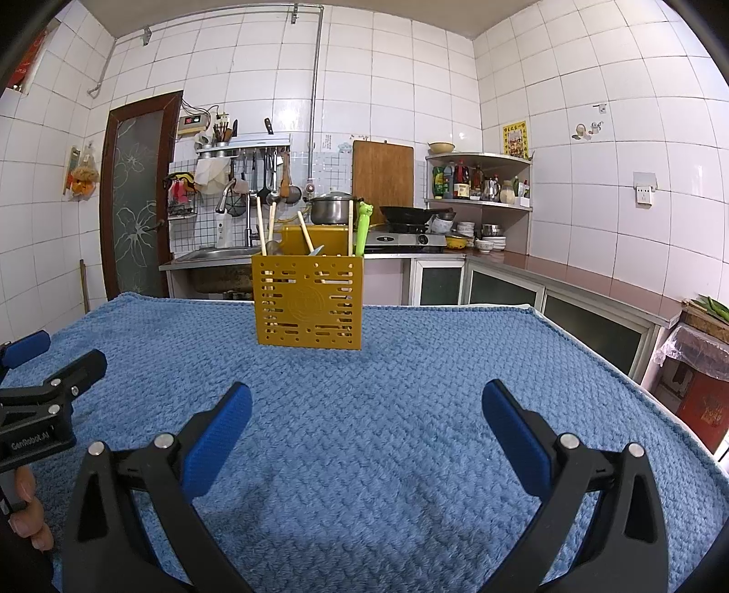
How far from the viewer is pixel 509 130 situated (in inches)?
61.77

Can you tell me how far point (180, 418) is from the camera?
0.704 ft

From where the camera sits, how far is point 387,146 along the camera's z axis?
5.505 ft

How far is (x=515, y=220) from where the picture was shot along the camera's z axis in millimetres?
1682

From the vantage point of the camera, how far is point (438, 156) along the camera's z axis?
66.62 inches

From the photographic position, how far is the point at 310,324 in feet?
1.234

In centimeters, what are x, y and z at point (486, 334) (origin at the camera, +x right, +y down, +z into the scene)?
(20.6, 5.8, 44.5)

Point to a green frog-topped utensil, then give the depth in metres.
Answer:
(362,228), 0.389 metres

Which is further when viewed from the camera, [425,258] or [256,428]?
[425,258]

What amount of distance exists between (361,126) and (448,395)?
1.829 metres

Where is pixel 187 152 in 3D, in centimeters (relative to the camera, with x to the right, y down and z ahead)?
(-112.8, -93.6, 133.4)

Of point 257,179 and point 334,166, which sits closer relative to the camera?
point 257,179

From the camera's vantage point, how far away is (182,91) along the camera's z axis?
1.175 meters

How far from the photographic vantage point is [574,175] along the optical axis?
1.153 metres

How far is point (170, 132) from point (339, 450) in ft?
6.644

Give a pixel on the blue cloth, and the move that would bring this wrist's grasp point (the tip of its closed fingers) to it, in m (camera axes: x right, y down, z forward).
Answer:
(410, 411), offset (0.044, 0.073, 0.130)

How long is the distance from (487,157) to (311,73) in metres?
1.289

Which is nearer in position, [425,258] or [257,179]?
[425,258]

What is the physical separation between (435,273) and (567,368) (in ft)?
3.635
